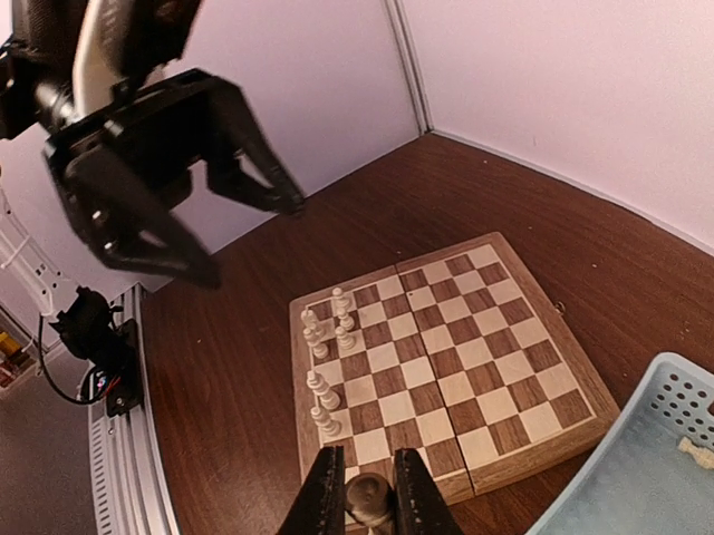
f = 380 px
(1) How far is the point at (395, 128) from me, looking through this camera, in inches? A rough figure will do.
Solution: 32
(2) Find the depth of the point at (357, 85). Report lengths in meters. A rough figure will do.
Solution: 0.73
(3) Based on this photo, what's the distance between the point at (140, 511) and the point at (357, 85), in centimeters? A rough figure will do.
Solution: 81
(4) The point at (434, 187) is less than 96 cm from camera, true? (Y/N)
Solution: Y
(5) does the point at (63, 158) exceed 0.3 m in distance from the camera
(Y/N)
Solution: N
